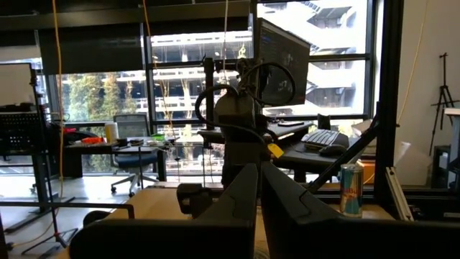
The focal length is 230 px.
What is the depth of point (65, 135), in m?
2.209
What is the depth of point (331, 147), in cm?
96.0
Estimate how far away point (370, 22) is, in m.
3.142
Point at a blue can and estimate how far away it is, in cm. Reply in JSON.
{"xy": [352, 171], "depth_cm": 56.6}
